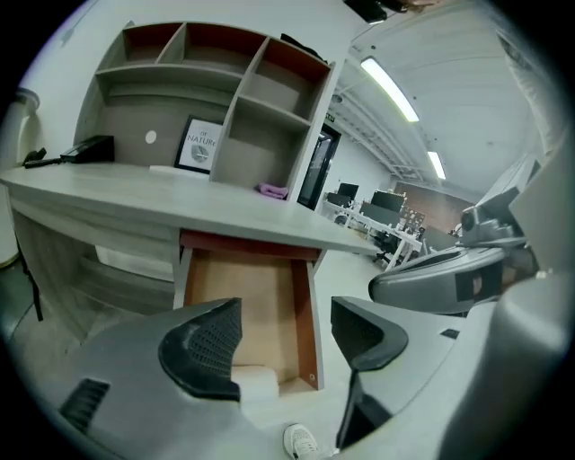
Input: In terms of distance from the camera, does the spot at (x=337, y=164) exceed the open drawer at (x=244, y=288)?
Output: Yes
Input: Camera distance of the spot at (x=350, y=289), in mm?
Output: 1367 mm
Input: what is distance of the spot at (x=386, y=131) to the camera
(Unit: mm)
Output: 2129 mm
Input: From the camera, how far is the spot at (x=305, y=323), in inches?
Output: 7.5 in
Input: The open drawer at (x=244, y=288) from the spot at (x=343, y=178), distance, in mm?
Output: 4059 mm
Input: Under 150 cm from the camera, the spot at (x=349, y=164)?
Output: No
